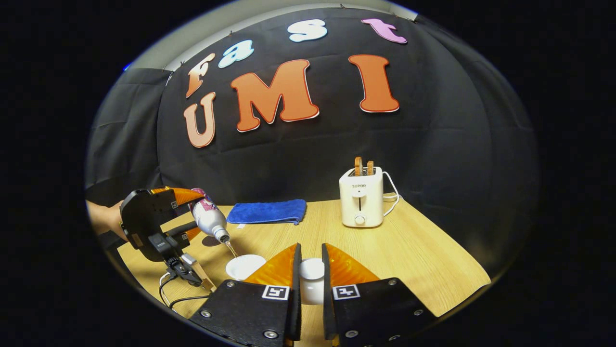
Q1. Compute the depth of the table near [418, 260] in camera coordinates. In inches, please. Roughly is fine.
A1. Roughly 8in.

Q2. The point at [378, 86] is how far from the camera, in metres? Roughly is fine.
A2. 0.42m.

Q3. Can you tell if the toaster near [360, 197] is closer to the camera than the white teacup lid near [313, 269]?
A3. no

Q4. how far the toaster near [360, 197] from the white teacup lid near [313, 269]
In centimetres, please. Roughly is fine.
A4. It comes to 30cm.

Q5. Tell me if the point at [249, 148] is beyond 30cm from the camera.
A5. yes

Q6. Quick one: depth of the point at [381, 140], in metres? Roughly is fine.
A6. Depth: 0.51m.

